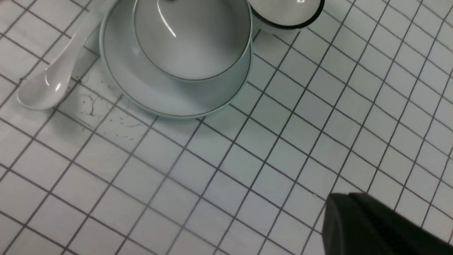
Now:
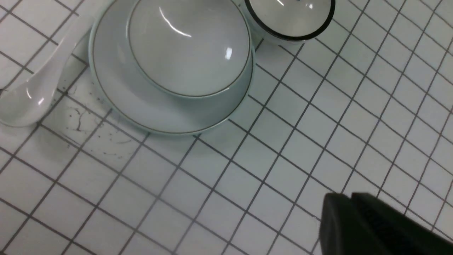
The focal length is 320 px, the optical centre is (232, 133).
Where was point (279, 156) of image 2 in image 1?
[278, 138]
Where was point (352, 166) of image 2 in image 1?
[349, 147]
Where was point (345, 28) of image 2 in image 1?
[336, 19]
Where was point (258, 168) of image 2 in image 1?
[259, 149]
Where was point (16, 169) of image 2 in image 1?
[36, 151]
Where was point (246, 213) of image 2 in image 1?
[250, 190]
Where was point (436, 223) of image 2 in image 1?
[433, 200]
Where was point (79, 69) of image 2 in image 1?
[90, 60]
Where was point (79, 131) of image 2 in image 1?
[92, 116]
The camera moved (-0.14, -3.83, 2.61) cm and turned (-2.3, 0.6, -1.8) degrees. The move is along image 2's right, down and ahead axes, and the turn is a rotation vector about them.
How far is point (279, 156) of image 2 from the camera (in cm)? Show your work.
Same point in image 1: (278, 138)
Lens distortion: small
Corrected for the turn = (278, 138) rotated by (2.3, -0.6, 1.8) degrees = (275, 127)
Parallax in y = 127 - 156 = -29 px
Pixels from centre = 127 - 133 = -6 px
Depth = (focal length * move down - pixels from centre * move ahead) / parallax = (320 * (-3.83) - (-6) * 2.61) / (-29) = (-1225.6 - (-15.66)) / (-29) = -1209.94 / (-29) = 41.7 cm
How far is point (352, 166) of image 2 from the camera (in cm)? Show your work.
Same point in image 1: (349, 147)
Lens distortion: small
Corrected for the turn = (349, 147) rotated by (2.3, -0.6, 1.8) degrees = (345, 138)
Parallax in y = 138 - 166 = -28 px
Pixels from centre = 138 - 133 = 5 px
Depth = (focal length * move down - pixels from centre * move ahead) / parallax = (320 * (-3.83) - 5 * 2.61) / (-28) = (-1225.6 - 13.05) / (-28) = -1238.65 / (-28) = 44.2 cm
